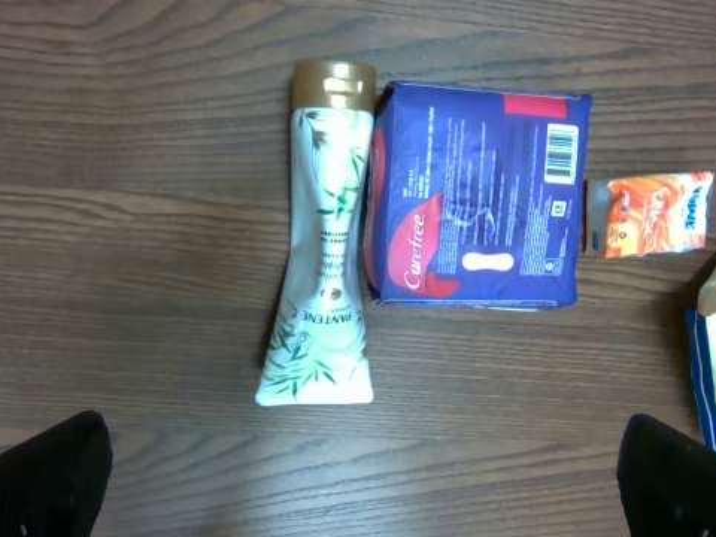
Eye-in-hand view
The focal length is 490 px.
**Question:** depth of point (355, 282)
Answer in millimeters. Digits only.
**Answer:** 289

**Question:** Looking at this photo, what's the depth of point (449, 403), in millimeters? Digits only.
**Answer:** 345

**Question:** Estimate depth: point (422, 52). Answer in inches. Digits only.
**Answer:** 12.1

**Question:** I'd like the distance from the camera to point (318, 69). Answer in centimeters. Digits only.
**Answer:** 26.4

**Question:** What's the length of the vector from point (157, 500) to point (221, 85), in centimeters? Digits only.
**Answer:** 28.4

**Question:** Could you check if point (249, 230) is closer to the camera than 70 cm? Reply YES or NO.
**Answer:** YES

